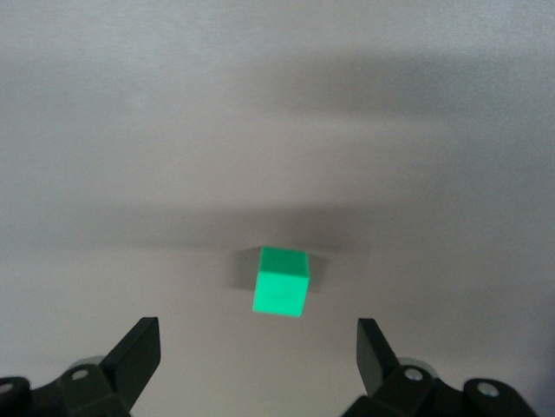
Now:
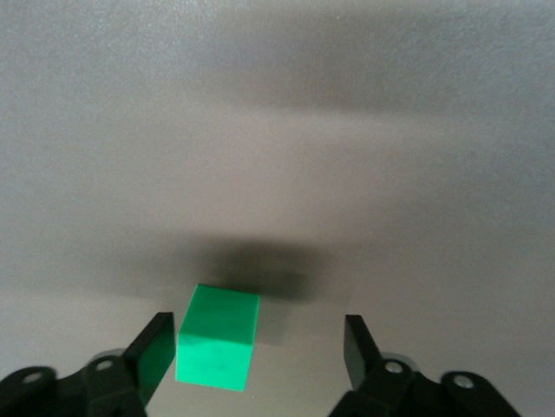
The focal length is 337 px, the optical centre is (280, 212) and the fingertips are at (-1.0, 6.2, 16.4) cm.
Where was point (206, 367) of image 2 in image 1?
[276, 298]
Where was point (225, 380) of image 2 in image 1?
[288, 308]
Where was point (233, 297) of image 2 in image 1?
[288, 252]
